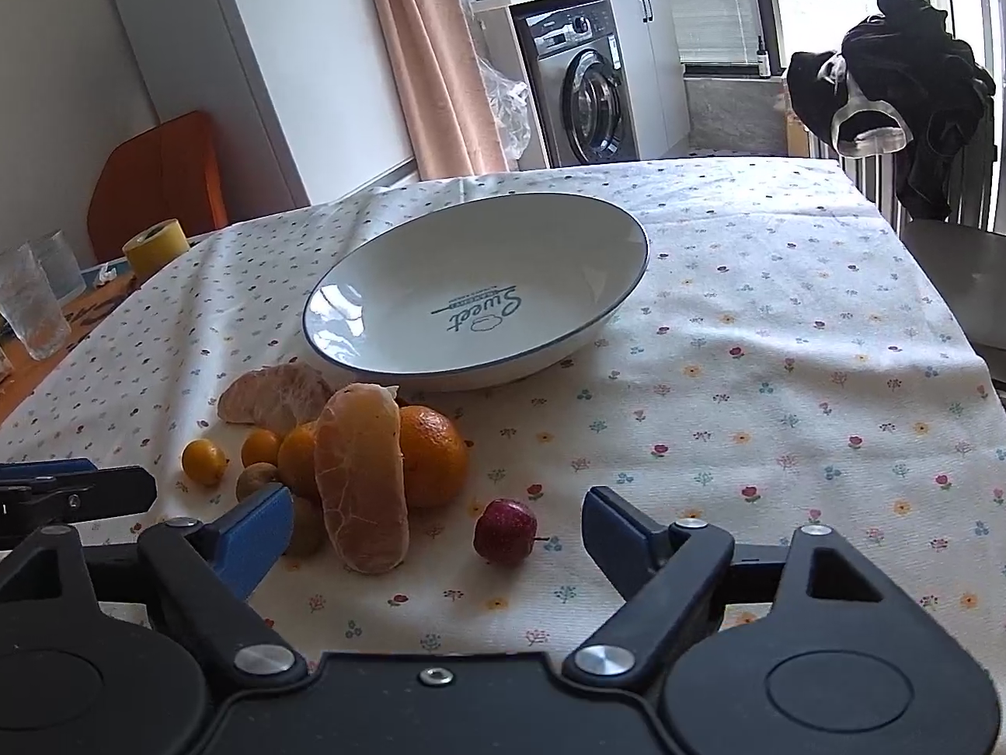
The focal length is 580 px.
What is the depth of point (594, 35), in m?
1.763
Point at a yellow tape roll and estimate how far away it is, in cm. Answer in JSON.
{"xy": [157, 245], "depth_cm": 63.3}
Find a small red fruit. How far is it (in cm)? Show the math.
Position in the image: (506, 526)
Opposite edges: (476, 524), (535, 538)
Size in the image = sqrt((535 - 476)^2 + (538 - 524)^2) = 61 px
Actual size ≈ 2.2 cm
Distance = focal length * actual size / size in the image = 580 * 2.2 / 61 = 20.9 cm
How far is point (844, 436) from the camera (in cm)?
20.0
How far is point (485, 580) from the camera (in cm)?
20.5
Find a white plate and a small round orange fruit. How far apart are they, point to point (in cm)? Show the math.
White plate: at (477, 294), depth ≈ 37.4 cm
Small round orange fruit: at (433, 452), depth ≈ 22.9 cm
Offset across the image ≈ 8.2 cm
Depth offset = 37.4 - 22.9 = 14.5 cm
Straight-line distance = sqrt(offset across the image^2 + depth offset^2) = sqrt(8.2^2 + 14.5^2) = 16.7 cm
